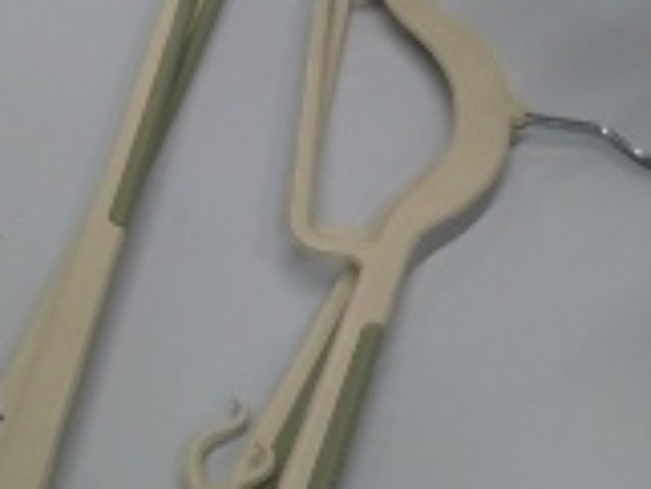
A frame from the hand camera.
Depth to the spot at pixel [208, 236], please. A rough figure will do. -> 26 centimeters
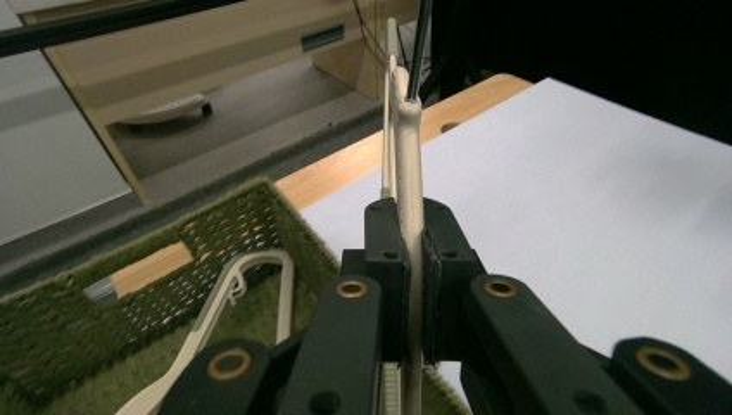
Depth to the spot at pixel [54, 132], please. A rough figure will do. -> 111 centimeters
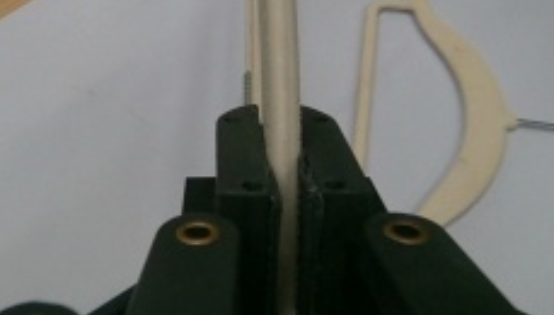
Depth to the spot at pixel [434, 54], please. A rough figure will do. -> 29 centimeters
